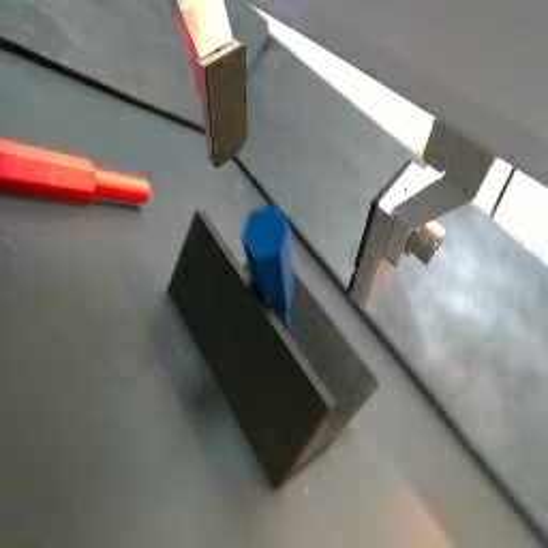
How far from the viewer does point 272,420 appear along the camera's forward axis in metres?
0.171

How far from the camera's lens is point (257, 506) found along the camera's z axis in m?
0.159

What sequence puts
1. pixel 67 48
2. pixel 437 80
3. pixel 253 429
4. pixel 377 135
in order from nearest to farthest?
1. pixel 437 80
2. pixel 253 429
3. pixel 67 48
4. pixel 377 135

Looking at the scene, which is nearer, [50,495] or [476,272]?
[50,495]

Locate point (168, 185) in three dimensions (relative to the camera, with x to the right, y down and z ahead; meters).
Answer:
(-0.099, -0.068, 0.334)

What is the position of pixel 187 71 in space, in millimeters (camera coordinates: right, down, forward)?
(-117, -225, 487)

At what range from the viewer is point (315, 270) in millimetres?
403

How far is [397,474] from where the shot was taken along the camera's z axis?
233 mm

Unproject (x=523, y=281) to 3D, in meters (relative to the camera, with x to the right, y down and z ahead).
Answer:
(0.288, 0.004, 0.374)

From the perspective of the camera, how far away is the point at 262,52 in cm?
61.5

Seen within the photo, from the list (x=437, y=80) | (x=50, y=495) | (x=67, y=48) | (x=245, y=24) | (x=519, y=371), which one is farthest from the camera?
(x=245, y=24)

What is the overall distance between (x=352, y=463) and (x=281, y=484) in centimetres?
6.6

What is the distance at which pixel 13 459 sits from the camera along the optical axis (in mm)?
118

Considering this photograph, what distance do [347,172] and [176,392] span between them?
368mm

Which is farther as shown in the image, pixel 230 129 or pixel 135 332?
pixel 135 332

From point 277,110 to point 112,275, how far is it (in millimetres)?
407

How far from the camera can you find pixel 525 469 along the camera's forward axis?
0.984ft

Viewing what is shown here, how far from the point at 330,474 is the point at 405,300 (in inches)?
9.00

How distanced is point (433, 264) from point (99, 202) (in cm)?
35.6

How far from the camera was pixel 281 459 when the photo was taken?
167 mm

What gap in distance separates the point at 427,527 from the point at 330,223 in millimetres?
284

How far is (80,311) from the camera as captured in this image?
17.5cm

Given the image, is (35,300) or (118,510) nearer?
(118,510)
